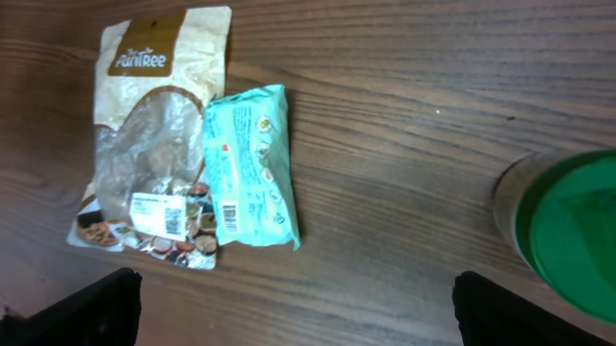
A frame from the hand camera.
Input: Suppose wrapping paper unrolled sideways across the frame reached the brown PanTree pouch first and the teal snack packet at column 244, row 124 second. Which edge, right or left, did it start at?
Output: Left
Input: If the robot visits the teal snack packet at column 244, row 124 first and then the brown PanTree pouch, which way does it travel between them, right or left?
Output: Left
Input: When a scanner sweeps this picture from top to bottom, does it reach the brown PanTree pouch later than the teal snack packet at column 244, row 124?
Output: Yes
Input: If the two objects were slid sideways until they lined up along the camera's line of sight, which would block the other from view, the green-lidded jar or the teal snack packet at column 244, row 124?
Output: The green-lidded jar
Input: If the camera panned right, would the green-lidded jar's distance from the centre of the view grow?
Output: No
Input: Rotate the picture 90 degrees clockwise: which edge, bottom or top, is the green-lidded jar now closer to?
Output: Bottom
